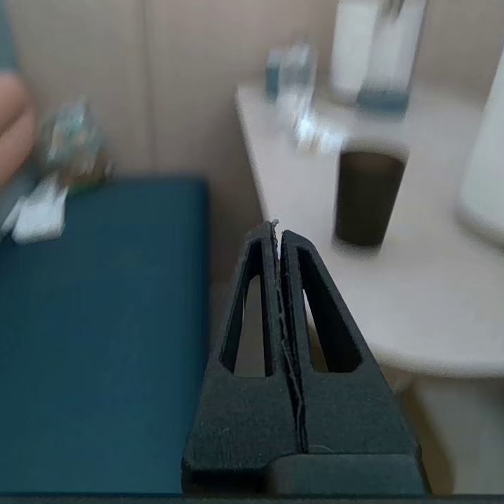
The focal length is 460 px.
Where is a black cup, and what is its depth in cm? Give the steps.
Pixel: (372, 170)
Edges: (364, 245), (374, 152)
Apparent span = √((374 - 364)² + (245 - 152)²) = 94 px
Actual span ≈ 10.8 cm
Depth = focal length × actual span / apparent span = 460 × 10.8 / 94 = 52.9 cm
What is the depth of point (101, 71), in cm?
129.8
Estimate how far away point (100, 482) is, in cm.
56.3
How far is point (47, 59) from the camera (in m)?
1.258
